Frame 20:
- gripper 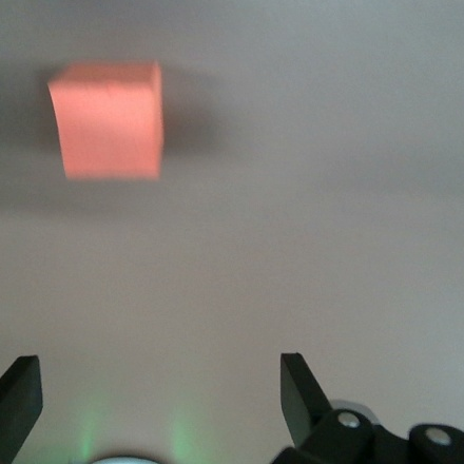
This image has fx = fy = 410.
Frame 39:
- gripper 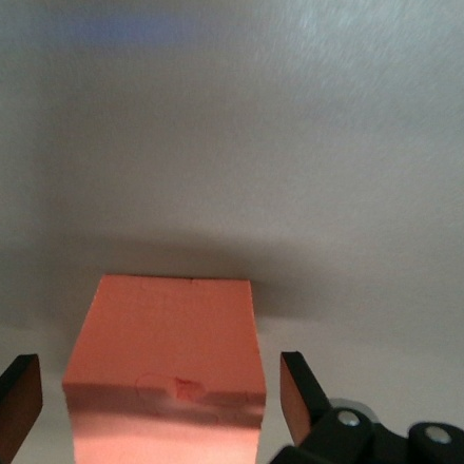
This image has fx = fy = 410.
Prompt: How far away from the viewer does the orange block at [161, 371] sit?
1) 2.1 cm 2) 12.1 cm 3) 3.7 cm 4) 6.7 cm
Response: 2

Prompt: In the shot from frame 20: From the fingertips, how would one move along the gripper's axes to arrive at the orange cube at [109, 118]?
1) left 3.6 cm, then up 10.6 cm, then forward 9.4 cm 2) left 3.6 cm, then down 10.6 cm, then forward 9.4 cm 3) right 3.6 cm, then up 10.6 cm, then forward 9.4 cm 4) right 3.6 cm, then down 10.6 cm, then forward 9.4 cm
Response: 1

